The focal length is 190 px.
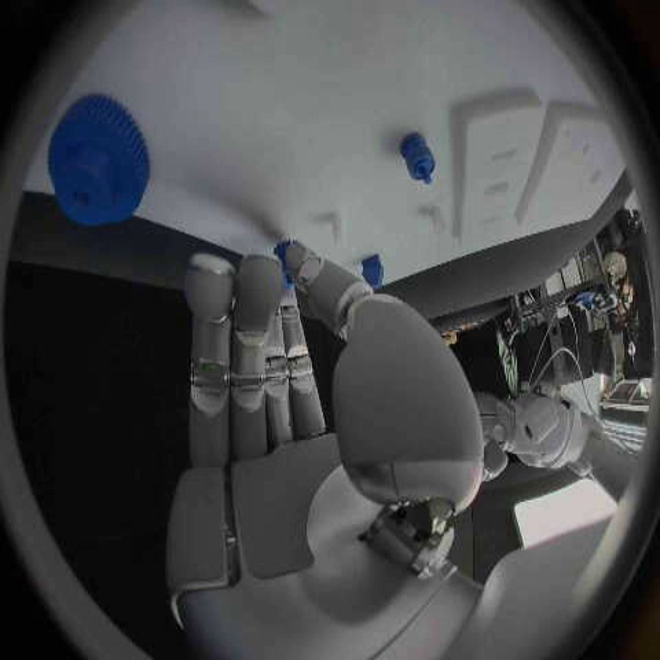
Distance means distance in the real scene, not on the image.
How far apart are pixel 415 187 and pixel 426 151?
0.035 m

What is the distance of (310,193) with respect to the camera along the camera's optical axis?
0.098m

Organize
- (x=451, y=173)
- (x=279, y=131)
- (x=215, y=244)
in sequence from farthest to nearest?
(x=215, y=244) > (x=451, y=173) > (x=279, y=131)

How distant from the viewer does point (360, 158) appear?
8.0cm

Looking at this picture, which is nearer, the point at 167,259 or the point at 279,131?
the point at 279,131

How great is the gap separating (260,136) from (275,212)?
0.046m

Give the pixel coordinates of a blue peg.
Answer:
(417, 156)

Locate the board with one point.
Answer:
[344,98]

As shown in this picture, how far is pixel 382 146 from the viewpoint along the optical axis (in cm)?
7.3

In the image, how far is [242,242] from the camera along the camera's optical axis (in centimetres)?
12.7

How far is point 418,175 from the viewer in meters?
0.069

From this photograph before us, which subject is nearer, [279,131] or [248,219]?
[279,131]

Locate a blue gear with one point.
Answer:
[98,158]

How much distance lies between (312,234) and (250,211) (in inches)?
1.93

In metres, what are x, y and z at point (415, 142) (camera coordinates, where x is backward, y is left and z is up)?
(-0.064, -0.043, 0.072)

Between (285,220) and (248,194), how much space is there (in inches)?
1.22

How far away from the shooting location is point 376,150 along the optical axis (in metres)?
0.075

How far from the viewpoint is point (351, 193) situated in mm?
101

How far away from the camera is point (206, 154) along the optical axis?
0.061 metres

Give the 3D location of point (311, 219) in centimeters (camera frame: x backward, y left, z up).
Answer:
(-11.9, 0.9, 6.2)
